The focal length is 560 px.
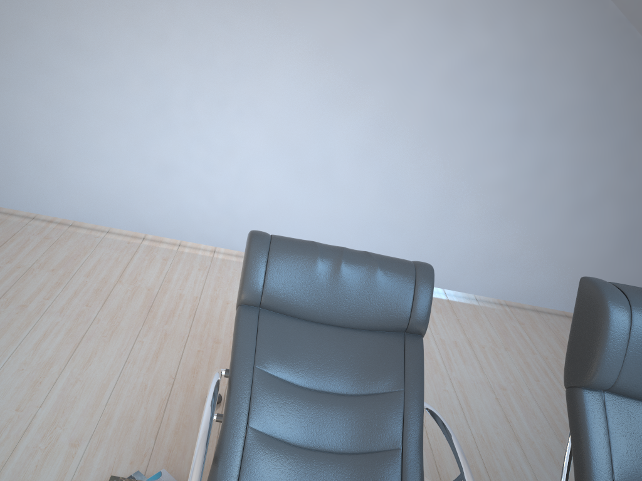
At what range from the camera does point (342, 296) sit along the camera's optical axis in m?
2.08

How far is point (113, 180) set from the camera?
12.3 ft

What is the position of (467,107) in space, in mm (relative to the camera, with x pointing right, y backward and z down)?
(956, -3632, -870)

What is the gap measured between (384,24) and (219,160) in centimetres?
137

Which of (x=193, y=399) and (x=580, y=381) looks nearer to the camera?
(x=580, y=381)

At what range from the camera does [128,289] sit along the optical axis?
3.30 m

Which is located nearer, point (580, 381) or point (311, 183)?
point (580, 381)

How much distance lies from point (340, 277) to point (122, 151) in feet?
7.29

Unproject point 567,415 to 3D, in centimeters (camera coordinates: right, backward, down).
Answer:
(138, -313, 99)

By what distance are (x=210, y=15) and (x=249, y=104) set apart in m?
0.57

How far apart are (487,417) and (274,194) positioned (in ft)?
6.38

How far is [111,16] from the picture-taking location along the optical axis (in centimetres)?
333

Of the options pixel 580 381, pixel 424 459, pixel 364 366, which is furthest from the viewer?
pixel 424 459

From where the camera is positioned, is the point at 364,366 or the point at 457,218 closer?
the point at 364,366

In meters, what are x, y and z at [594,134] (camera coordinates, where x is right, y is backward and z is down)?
(1.84, -3.74, -0.71)

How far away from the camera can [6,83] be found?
11.3 feet

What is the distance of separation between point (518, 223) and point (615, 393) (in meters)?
2.54

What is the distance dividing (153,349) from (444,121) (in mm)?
2298

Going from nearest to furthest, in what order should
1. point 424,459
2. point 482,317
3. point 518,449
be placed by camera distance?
point 424,459, point 518,449, point 482,317

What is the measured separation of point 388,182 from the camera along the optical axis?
382 cm

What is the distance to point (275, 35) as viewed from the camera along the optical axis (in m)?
3.41

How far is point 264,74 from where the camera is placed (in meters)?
3.50

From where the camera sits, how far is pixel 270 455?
1.76 metres
